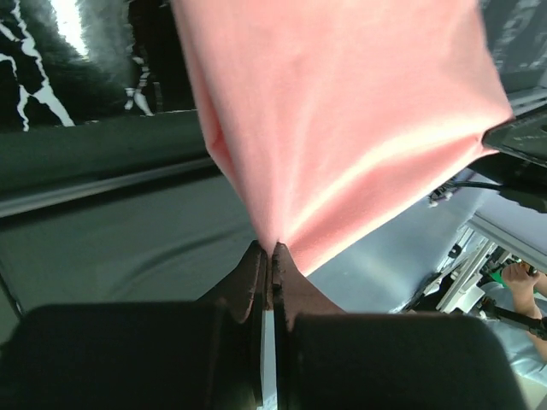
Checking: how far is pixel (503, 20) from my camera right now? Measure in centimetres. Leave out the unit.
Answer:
33.8
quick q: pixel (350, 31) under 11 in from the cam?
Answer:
yes
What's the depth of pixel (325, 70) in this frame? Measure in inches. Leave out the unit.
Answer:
6.8
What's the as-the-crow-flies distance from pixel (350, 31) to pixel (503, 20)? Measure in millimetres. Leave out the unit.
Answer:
269
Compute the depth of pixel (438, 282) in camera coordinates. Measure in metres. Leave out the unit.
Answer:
0.873
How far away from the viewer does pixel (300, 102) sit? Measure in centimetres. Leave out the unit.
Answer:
16.2
